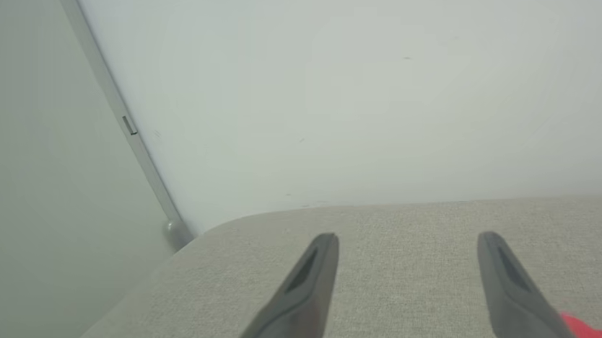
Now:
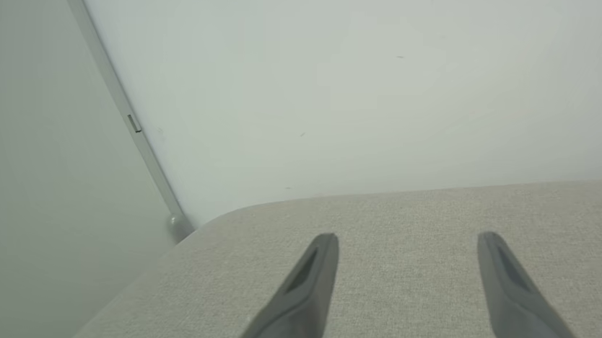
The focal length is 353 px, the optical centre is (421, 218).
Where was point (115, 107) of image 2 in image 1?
[108, 109]
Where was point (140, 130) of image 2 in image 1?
[136, 133]
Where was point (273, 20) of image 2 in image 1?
[271, 16]
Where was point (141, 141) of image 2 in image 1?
[137, 144]
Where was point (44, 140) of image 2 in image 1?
[32, 145]
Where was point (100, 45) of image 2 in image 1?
[92, 44]
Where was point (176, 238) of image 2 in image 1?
[173, 245]
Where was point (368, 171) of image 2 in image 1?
[372, 174]
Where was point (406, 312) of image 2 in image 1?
out of view
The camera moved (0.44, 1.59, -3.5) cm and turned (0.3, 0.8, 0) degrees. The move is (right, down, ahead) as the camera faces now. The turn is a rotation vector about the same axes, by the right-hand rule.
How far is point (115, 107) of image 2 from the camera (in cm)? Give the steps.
Same point in image 1: (108, 109)
Lens distortion: too large to triangulate
Estimated depth ≈ 65.3 cm
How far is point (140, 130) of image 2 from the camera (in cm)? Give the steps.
Same point in image 1: (136, 133)
Lens distortion: too large to triangulate
Estimated depth ≈ 70.5 cm
